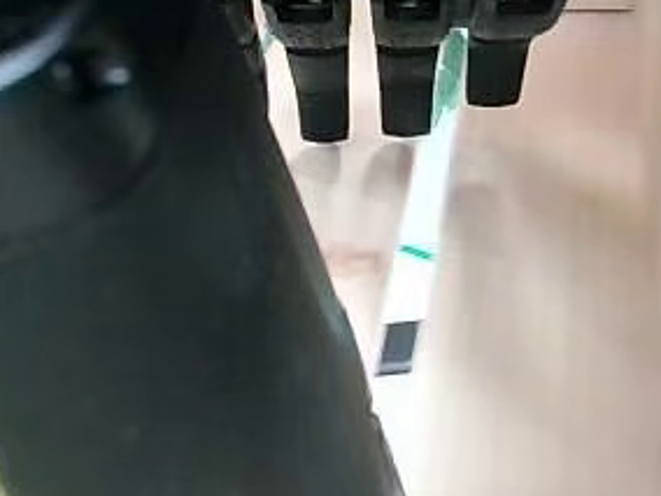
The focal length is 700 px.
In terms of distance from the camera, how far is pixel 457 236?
21.1 cm

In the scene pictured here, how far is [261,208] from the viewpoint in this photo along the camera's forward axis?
7.1cm

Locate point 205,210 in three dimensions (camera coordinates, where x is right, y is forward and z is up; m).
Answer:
(-0.012, 0.067, 0.004)

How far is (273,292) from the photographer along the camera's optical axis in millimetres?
75

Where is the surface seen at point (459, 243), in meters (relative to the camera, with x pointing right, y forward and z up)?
(0.038, 0.209, 0.002)

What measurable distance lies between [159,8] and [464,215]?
0.545 ft

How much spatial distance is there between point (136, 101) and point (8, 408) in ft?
0.113

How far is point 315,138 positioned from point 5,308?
0.358 ft

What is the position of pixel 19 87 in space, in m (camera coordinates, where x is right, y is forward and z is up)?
(-0.024, 0.054, 0.013)

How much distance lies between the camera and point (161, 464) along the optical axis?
0.077m

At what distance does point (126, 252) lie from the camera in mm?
65

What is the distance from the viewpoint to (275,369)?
0.078 m

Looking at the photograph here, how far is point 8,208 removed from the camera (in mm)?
60

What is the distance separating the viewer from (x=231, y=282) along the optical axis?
71mm

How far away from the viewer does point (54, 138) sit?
5.7cm
